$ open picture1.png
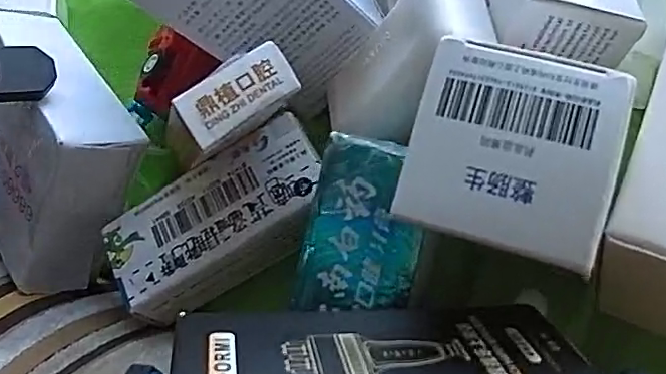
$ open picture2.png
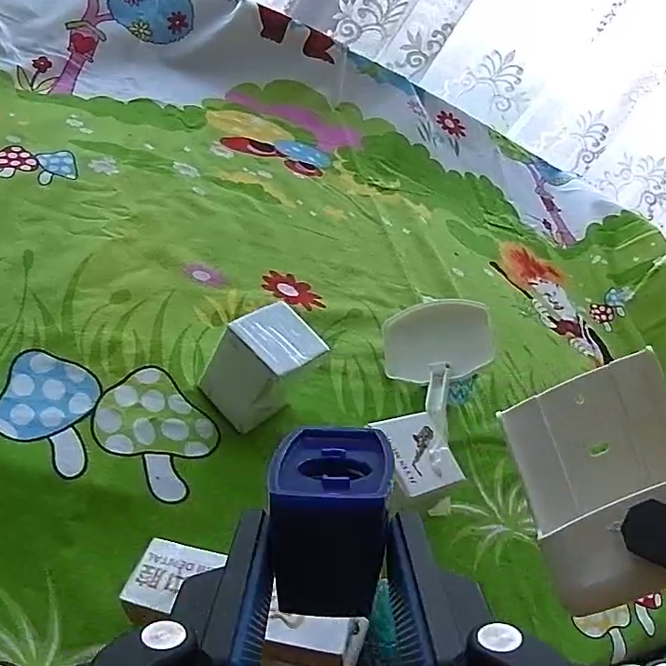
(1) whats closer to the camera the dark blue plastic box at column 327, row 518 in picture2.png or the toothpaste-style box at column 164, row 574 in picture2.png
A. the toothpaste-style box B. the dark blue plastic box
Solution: B
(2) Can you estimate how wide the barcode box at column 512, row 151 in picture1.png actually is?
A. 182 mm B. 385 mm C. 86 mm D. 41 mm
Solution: D
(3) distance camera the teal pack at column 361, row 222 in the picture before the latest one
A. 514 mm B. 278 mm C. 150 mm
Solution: C
